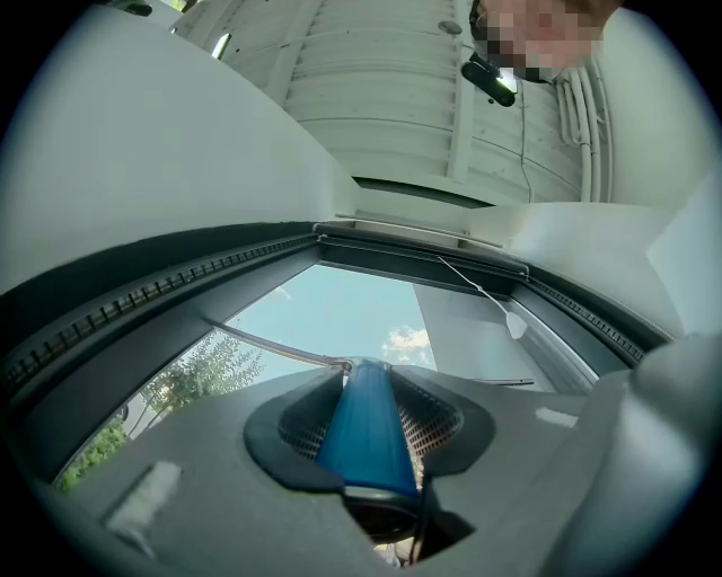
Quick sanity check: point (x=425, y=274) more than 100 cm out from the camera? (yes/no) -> no
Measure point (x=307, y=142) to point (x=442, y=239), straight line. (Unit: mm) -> 1019 mm
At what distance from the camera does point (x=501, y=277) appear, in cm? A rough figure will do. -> 43 cm
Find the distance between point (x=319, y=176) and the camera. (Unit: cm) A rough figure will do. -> 47 cm
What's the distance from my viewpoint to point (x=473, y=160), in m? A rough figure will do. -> 1.09 m
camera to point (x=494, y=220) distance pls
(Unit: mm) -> 708 mm
